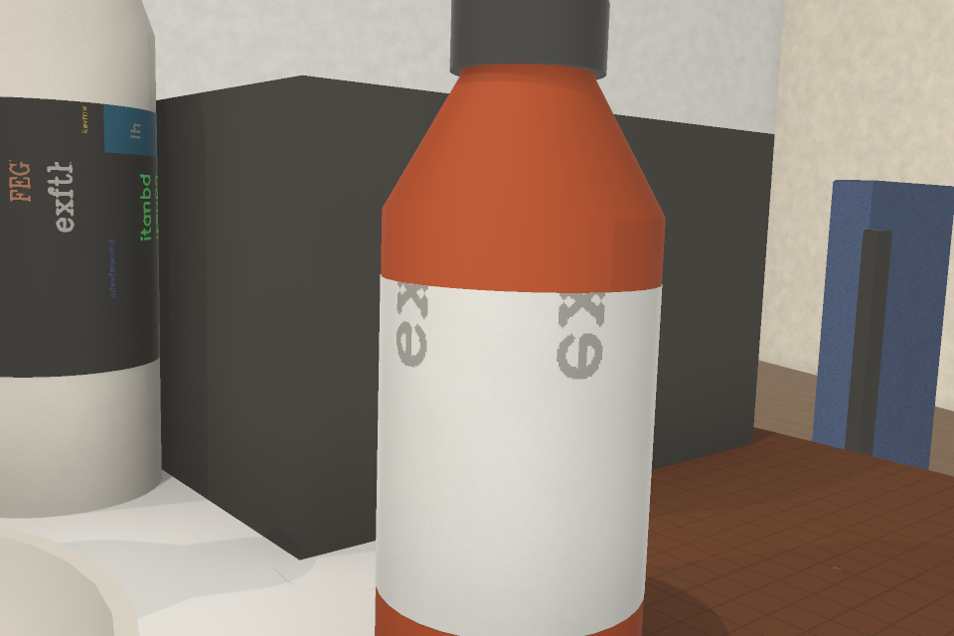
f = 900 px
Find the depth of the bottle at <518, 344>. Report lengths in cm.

15.2

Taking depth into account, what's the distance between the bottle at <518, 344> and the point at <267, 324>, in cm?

10.3

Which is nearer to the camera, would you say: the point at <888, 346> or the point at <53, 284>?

point at <53, 284>

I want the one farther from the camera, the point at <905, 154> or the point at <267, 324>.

point at <905, 154>

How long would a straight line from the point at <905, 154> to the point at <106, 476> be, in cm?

415.4

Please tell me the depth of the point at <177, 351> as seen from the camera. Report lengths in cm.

28.4

